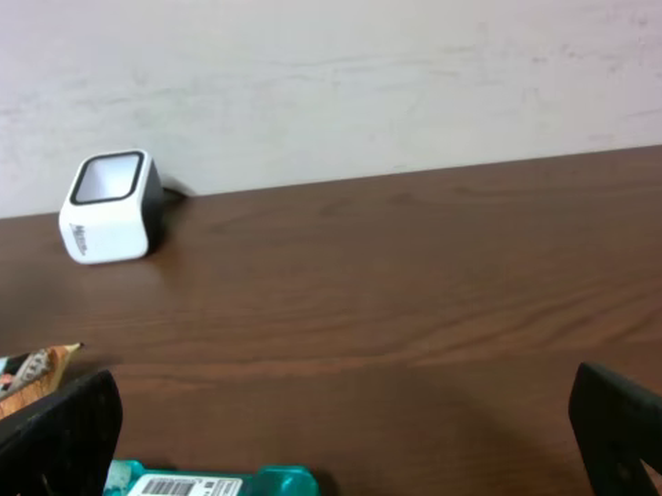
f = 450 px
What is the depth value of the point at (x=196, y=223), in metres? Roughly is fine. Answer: 0.55 m
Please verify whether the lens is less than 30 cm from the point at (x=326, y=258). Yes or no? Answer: no
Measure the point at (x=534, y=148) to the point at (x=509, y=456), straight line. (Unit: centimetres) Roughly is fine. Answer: 46 cm
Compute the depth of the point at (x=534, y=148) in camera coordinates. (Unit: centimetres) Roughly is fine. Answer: 59 cm
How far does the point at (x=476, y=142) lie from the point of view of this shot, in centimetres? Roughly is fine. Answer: 59 cm
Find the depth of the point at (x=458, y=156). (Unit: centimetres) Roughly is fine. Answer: 59 cm
